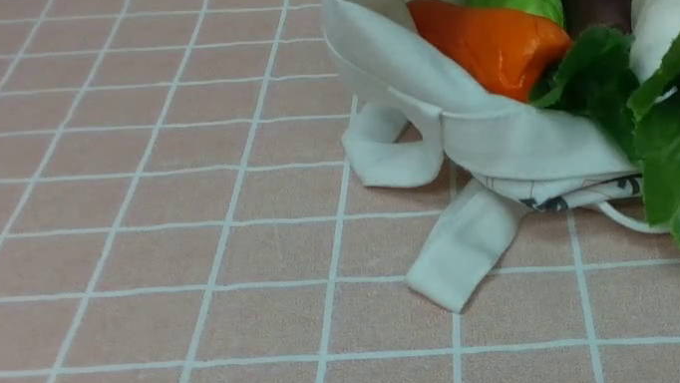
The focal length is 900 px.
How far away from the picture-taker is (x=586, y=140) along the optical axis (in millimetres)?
315

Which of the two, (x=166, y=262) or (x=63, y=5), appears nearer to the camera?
(x=166, y=262)

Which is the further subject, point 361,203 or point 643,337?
point 361,203

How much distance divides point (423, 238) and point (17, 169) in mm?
198

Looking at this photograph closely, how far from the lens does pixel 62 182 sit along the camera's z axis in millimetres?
424

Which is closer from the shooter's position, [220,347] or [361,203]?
[220,347]

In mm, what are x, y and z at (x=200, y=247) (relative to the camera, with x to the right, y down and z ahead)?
(-56, 23, 373)

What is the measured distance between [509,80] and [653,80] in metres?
0.068

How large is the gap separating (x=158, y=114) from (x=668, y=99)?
25.1 centimetres

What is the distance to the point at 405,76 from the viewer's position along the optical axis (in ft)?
1.025

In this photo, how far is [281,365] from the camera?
314mm

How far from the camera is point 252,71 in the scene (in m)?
0.481

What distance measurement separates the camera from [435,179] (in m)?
0.385

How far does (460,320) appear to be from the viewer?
31.8 cm

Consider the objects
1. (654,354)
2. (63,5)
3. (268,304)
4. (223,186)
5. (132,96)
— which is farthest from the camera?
(63,5)

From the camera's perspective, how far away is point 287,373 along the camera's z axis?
1.021 feet

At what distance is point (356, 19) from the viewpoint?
1.001ft

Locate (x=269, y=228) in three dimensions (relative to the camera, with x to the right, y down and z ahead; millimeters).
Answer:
(-29, 16, 376)

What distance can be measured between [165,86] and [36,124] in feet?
0.210

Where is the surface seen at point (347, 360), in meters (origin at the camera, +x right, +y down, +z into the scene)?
(0.002, 0.059, 0.312)

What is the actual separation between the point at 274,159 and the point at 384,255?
88 millimetres

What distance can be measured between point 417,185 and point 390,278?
0.049 m

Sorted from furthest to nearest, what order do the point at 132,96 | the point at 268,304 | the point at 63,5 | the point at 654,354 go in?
1. the point at 63,5
2. the point at 132,96
3. the point at 268,304
4. the point at 654,354
